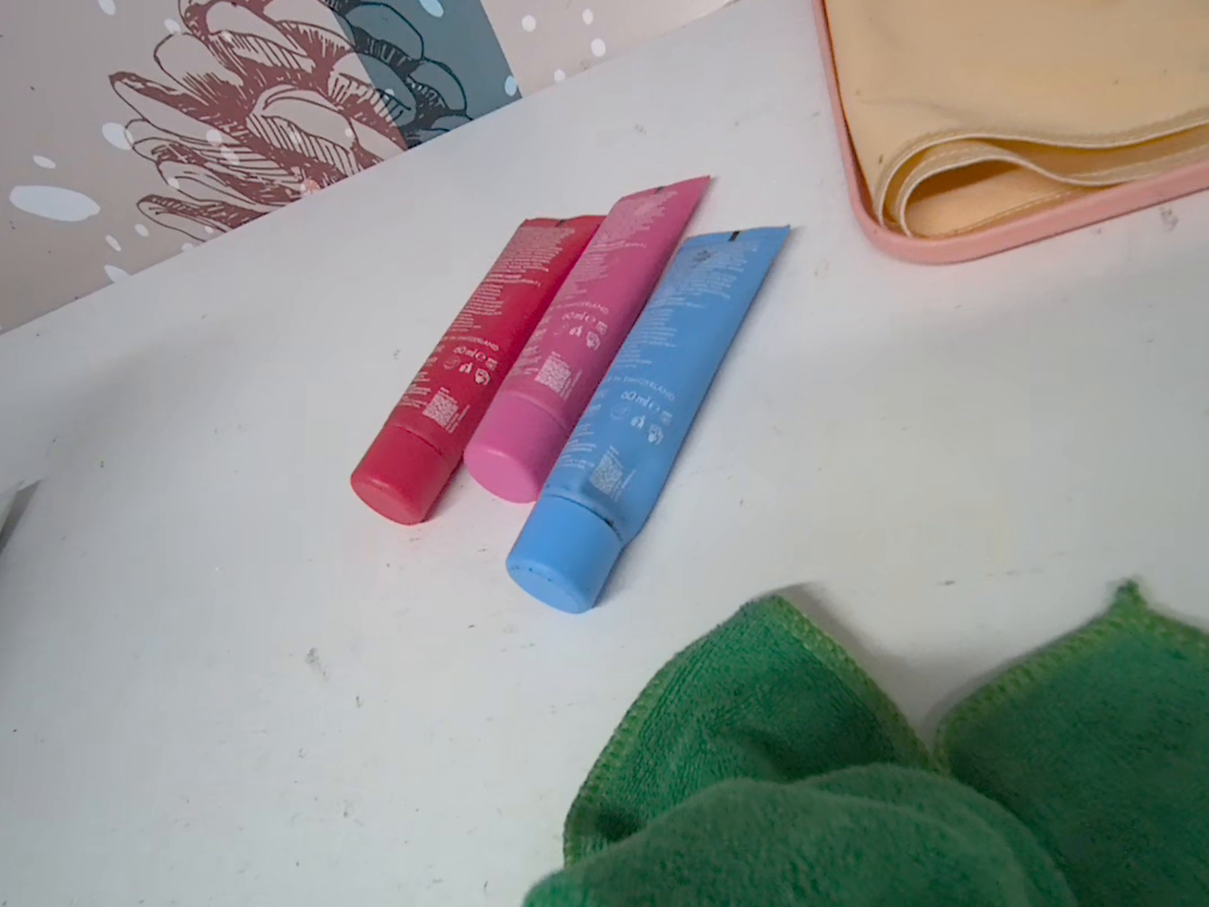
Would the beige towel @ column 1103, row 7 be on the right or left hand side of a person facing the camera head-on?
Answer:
left
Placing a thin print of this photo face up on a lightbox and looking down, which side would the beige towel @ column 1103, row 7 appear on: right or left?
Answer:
right
